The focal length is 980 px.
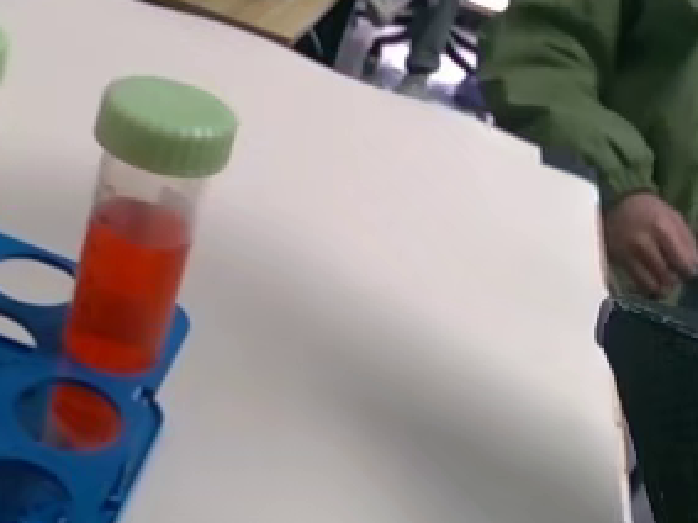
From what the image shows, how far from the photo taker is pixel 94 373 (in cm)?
25.6

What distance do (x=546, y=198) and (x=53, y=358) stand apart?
431 millimetres

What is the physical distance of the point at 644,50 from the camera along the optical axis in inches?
43.79

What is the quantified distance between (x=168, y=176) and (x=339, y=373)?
16.1 centimetres

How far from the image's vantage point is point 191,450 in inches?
12.19

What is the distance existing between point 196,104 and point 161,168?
0.02 m

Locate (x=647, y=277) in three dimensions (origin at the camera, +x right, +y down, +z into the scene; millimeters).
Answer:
(301, 16, 1073)

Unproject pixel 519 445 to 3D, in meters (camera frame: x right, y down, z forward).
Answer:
(0.061, 0.068, 0.378)

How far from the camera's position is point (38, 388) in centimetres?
24.7

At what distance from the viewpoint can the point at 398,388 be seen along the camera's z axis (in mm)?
381

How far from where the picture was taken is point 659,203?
1.07 metres

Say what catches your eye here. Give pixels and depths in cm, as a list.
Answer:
- green jacket [622,45]: 112.8 cm

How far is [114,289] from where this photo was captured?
24.9cm

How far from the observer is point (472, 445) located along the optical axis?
0.37 meters
